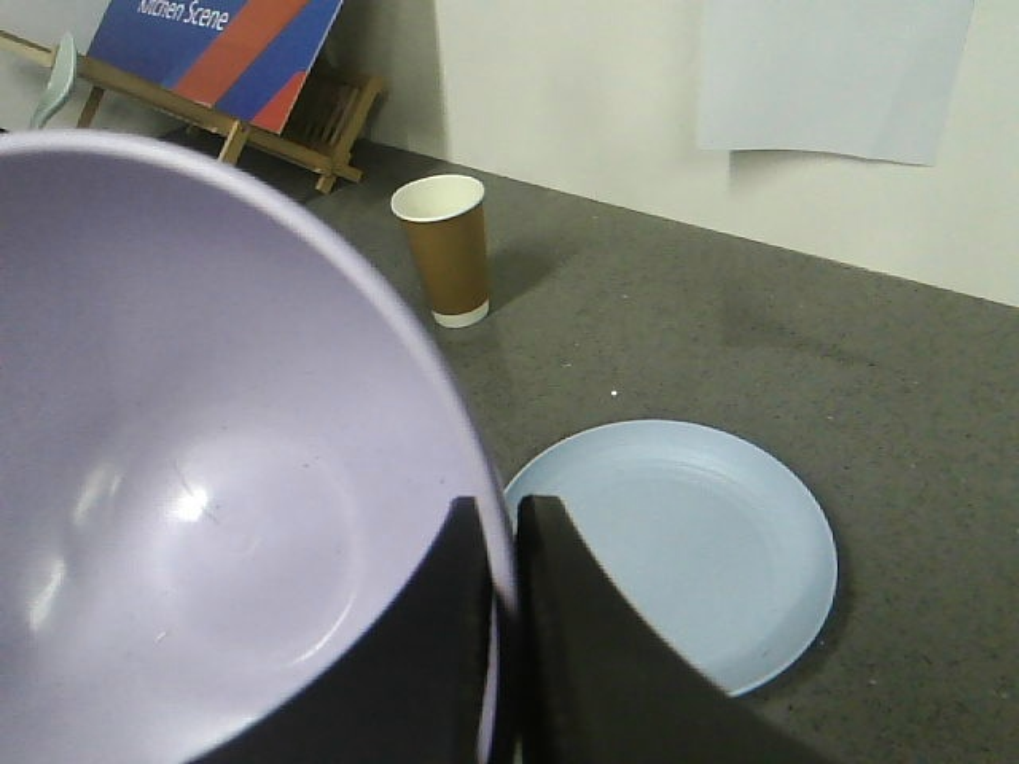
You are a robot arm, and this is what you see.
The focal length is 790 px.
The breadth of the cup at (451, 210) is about 67 mm.
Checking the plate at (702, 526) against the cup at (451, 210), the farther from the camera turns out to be the cup.
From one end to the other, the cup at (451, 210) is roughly 144 mm.
